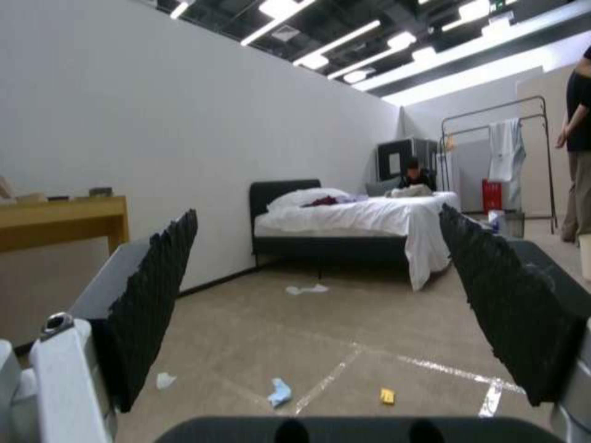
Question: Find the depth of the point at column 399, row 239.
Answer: 242.9cm or so.

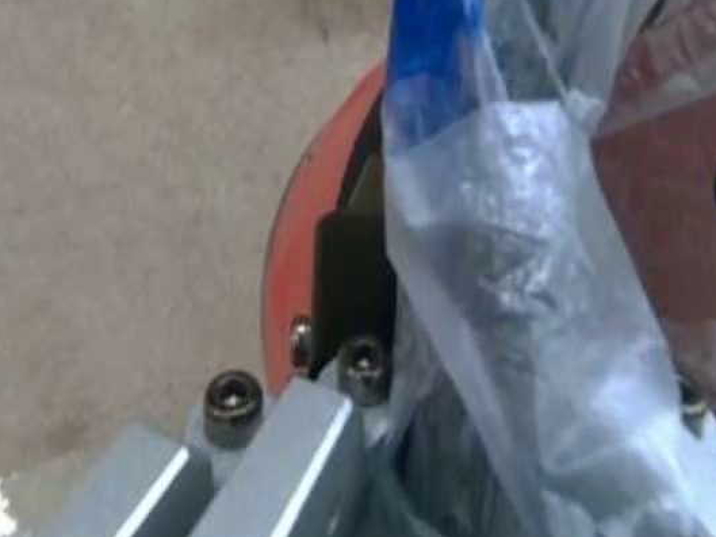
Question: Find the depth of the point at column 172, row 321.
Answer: 44.4cm or so.

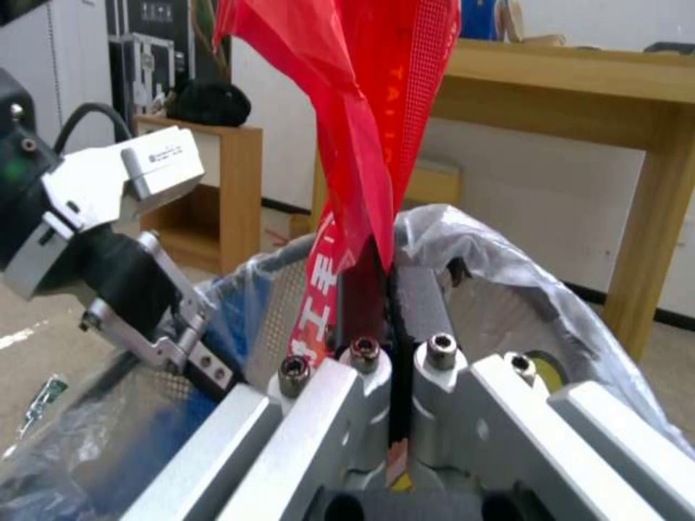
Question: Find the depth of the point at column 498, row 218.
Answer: 178.6cm or so.

